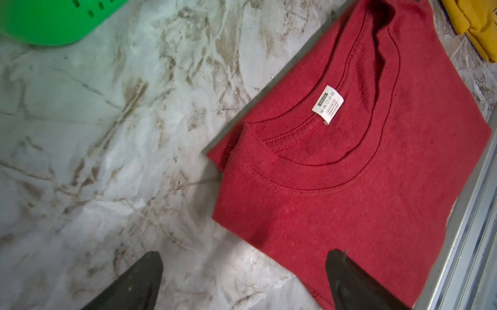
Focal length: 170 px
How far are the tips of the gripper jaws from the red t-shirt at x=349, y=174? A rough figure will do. 11 cm
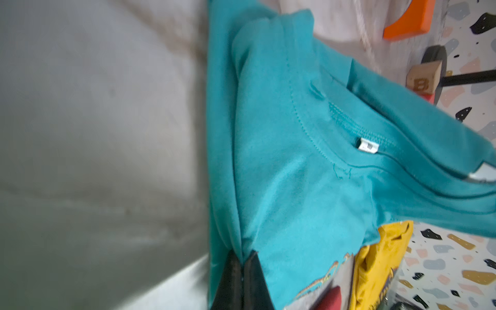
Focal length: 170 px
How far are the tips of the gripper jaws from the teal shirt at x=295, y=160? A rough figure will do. 6 cm
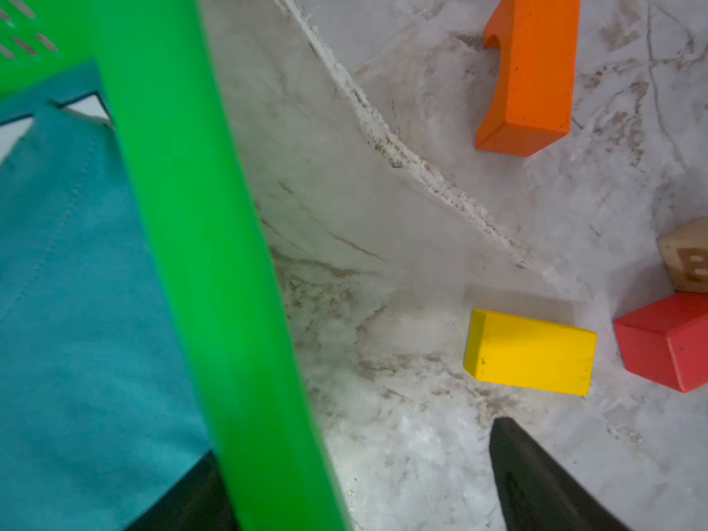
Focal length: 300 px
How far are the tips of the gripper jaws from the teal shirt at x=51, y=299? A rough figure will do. 13 cm
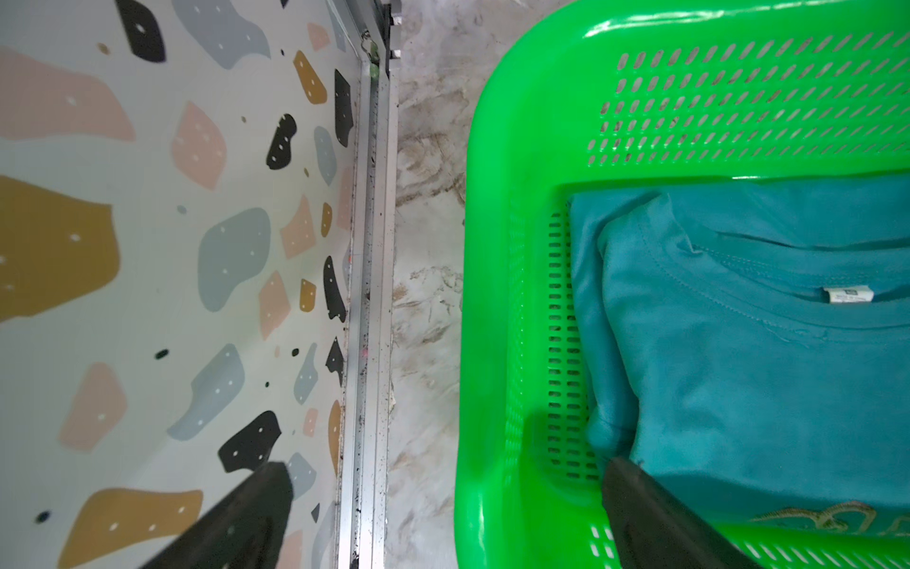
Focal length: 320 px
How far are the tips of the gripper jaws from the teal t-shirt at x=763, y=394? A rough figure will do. 18 cm
